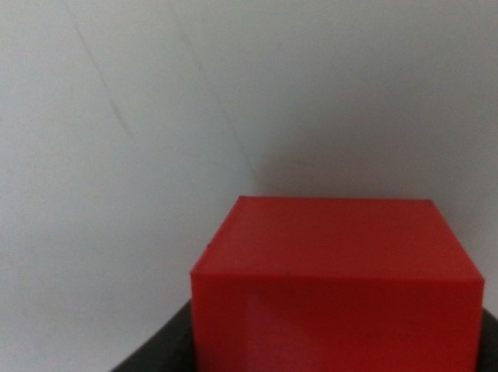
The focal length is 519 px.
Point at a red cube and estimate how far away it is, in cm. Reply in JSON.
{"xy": [334, 304], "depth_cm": 9.3}
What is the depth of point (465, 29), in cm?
12.6
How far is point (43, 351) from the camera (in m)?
0.16
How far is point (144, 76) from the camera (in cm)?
13.4
